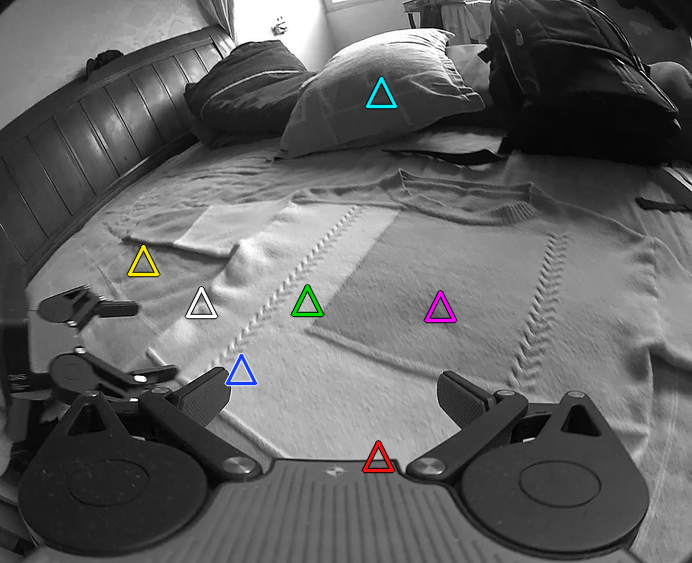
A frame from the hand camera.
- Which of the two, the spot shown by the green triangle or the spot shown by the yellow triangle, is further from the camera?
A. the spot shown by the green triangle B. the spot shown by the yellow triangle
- B
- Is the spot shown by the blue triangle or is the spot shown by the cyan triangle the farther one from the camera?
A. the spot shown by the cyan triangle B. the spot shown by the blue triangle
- A
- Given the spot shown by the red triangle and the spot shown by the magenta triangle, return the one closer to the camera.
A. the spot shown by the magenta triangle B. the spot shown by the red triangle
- B
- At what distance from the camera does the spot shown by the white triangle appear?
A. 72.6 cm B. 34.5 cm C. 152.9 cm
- B
